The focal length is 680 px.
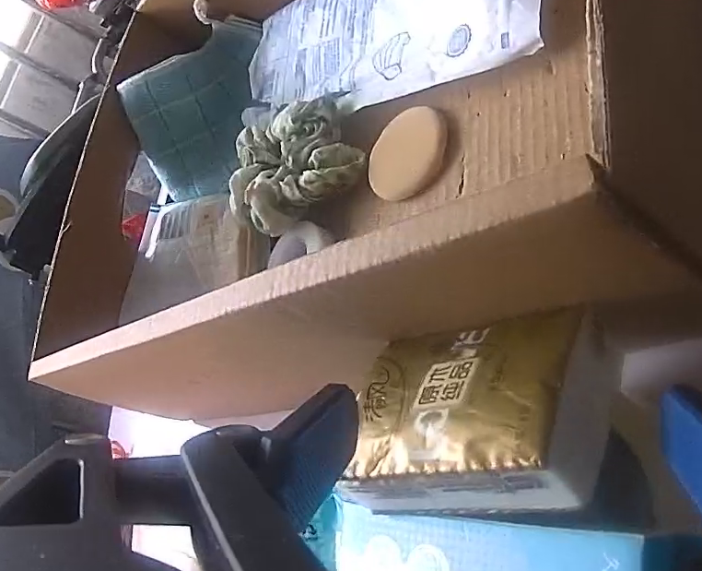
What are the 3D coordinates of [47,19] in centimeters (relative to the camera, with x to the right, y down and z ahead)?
(-82.5, -65.3, 159.1)

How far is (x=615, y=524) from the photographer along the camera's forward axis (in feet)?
0.562

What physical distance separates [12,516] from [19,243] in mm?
1084

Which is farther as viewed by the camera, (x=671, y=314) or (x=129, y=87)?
(x=129, y=87)

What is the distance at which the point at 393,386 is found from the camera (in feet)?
0.696

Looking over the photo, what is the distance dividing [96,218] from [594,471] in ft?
1.255

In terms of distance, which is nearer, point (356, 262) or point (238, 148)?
point (356, 262)

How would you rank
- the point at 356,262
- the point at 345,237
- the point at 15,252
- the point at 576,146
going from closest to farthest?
1. the point at 356,262
2. the point at 576,146
3. the point at 345,237
4. the point at 15,252

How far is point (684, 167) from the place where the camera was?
0.170 metres

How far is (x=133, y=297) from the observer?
453mm

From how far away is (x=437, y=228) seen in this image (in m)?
0.167

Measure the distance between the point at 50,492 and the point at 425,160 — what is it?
0.292 m

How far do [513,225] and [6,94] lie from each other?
1.715 meters

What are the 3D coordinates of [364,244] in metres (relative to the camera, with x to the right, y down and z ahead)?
(0.004, -0.011, 0.187)

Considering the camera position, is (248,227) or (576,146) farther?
(248,227)

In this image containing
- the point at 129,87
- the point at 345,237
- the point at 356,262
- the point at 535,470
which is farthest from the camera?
the point at 129,87

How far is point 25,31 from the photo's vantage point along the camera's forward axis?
1571 millimetres

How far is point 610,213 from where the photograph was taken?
141 mm

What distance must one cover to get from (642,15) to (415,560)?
0.172 metres

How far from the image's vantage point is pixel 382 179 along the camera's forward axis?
37.1cm

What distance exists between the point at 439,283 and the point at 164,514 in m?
0.116

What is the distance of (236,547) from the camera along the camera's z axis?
7.1 centimetres

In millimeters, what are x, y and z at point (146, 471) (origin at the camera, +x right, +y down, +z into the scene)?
(-28, 25, 89)
